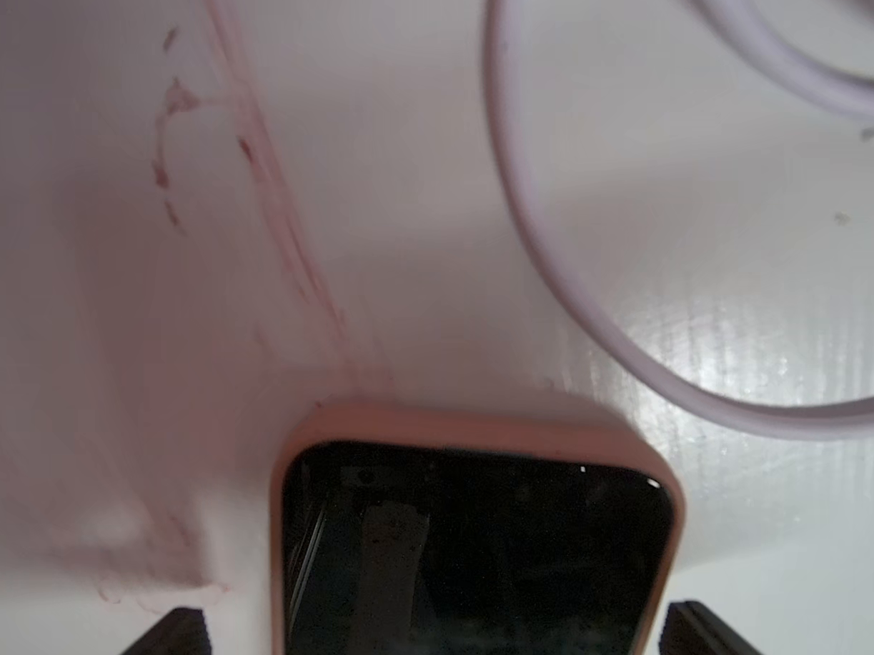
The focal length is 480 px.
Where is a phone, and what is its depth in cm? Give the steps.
Pixel: (471, 596)
Edges: (270, 592), (664, 592)
Apparent span = 664 - 270 = 394 px
True span: about 7.7 cm
Depth = focal length * true span / apparent span = 480 * 7.7 / 394 = 9.4 cm
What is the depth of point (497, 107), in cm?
7.5
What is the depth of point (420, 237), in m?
0.08
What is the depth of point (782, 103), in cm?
7.5
